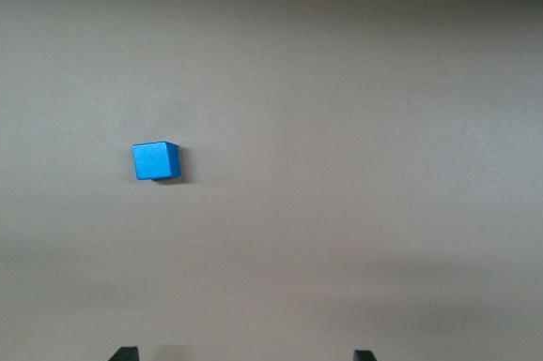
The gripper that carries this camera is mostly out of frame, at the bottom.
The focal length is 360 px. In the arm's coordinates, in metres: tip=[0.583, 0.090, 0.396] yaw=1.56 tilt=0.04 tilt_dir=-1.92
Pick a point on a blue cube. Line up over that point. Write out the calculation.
Blue cube: at (154, 160)
Going straight down, the gripper lands at: (275, 238)
Error right in the picture ≈ -0.162 m
Error up in the picture ≈ 0.117 m
Picture right, in the arm's axes = (cos(yaw), sin(yaw)) = (cos(1.56), sin(1.56)) = (0.011, 1.000)
Picture up, in the arm's axes = (-sin(yaw), cos(yaw)) = (-1.000, 0.011)
Move = error right × picture right + error up × picture up = -0.162 × (0.011, 1.000) + 0.117 × (-1.000, 0.011) = (-0.119, -0.161) m
Target = tip + move = (0.583, 0.090) + (-0.119, -0.161) = (0.464, -0.071) m
Distance to move = √((-0.119)² + (-0.161)²) = 0.200 m
Lined up before moving (within 0.02 m)? 0.200 ≥ 0.02, so no
